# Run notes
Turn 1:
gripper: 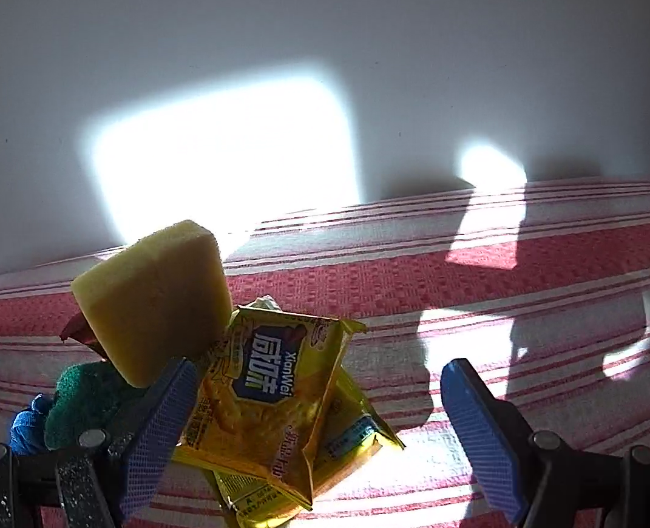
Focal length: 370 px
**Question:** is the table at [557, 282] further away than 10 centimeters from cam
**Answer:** yes

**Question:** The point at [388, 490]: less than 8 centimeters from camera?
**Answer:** no

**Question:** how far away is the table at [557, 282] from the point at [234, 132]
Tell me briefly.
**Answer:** Roughly 27.1 centimeters in a straight line.

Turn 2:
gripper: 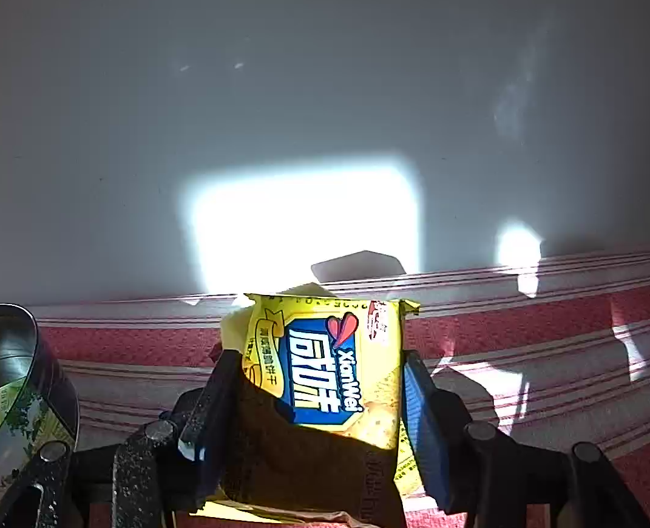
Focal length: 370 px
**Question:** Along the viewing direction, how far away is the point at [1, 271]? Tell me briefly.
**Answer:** Around 33.3 centimeters.

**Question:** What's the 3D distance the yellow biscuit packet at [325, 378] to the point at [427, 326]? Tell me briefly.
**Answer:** roughly 23.8 centimeters

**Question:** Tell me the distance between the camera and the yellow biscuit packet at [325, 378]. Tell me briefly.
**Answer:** Maybe 10.9 centimeters.

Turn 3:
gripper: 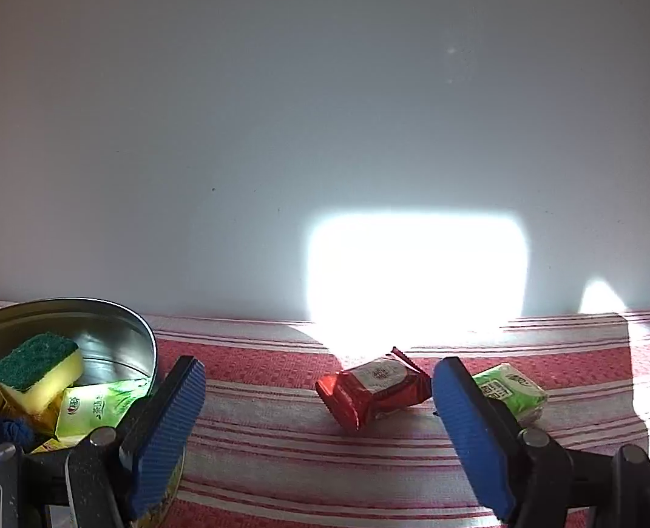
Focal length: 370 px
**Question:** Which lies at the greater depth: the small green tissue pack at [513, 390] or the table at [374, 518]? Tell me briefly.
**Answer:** the small green tissue pack

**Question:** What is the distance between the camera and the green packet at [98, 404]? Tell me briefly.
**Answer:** Roughly 19.4 centimeters.

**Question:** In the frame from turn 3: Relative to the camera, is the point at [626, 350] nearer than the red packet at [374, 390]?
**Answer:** no

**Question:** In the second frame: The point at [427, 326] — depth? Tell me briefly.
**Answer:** That's 32.7 centimeters.

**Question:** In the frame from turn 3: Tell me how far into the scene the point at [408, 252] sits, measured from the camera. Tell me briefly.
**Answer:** Maybe 36.0 centimeters.

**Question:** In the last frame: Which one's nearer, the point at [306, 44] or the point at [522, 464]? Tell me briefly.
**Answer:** I'd say the point at [522, 464].

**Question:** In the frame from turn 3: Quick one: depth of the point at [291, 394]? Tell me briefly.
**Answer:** About 28.2 centimeters.

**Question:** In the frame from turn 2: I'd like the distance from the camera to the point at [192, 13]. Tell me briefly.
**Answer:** 25.4 centimeters or so.

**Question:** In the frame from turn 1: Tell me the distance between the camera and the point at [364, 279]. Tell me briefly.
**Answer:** About 27.6 centimeters from the camera.

